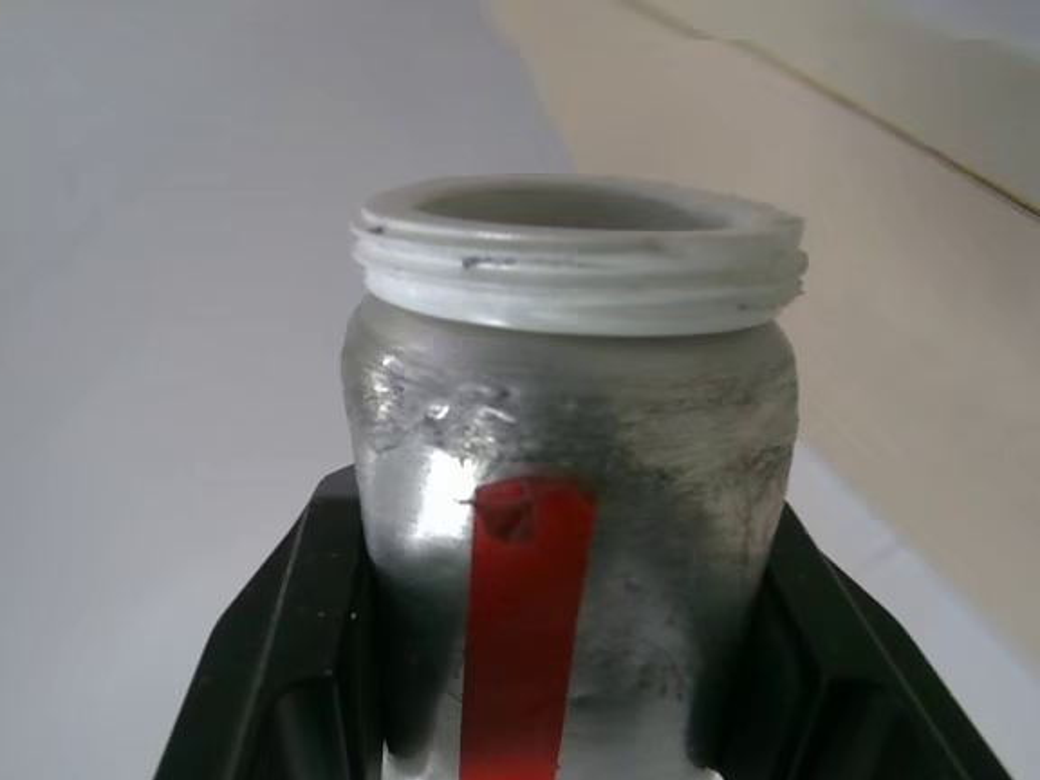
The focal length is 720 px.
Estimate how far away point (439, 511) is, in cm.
6.1
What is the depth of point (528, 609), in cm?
6.1
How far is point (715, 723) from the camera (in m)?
0.072
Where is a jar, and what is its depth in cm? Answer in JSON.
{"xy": [562, 544], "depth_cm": 5.8}
